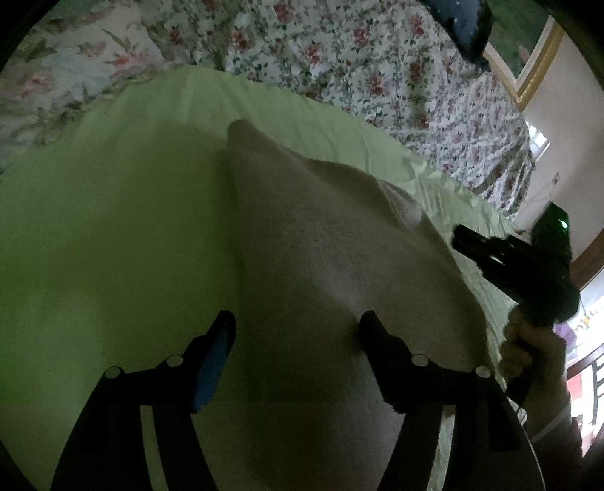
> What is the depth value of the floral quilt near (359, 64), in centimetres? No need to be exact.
33
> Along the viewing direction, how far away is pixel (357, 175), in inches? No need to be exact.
10
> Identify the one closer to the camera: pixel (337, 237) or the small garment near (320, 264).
small garment near (320, 264)
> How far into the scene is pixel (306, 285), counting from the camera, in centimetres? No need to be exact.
13
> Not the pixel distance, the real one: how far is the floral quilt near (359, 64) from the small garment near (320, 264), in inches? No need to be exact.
17
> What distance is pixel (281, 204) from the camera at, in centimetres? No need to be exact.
16
